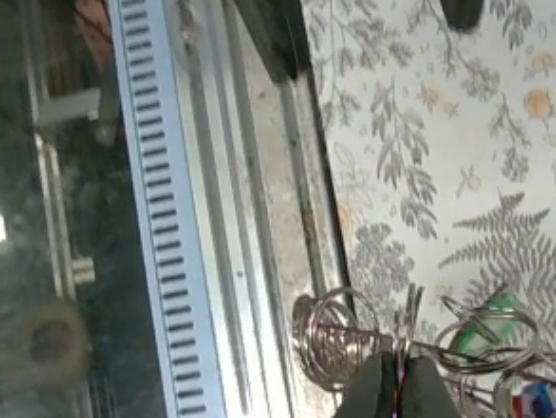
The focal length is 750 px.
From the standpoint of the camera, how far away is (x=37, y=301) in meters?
0.54

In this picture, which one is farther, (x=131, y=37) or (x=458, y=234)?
(x=131, y=37)

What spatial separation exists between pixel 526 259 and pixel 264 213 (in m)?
0.17

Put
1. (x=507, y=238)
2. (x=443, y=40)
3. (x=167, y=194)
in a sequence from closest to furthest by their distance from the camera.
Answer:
(x=507, y=238)
(x=443, y=40)
(x=167, y=194)

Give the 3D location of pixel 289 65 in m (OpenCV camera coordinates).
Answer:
(0.002, -0.025, 0.133)

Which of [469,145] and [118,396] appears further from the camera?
[118,396]

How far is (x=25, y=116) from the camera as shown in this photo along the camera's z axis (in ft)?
1.84

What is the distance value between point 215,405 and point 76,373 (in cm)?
9.9

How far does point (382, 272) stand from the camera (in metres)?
0.47

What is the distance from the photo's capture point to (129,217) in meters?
0.53

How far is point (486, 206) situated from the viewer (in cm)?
46.3

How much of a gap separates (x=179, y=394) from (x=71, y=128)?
0.20 m

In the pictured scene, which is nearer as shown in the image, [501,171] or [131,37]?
[501,171]

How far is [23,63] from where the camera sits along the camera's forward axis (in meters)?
0.57

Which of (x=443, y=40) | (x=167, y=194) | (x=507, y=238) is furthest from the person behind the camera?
(x=167, y=194)

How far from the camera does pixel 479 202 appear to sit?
465 millimetres

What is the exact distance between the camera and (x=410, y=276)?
0.47m

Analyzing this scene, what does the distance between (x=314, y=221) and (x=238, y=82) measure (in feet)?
0.36

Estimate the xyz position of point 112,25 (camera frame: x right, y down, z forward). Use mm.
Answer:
(-112, -126, 553)

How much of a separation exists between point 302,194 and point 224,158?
0.194 ft

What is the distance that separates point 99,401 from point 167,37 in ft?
0.82

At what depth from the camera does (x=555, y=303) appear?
0.44 metres

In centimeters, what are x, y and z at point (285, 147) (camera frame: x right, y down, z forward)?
(0.6, -4.0, 50.6)
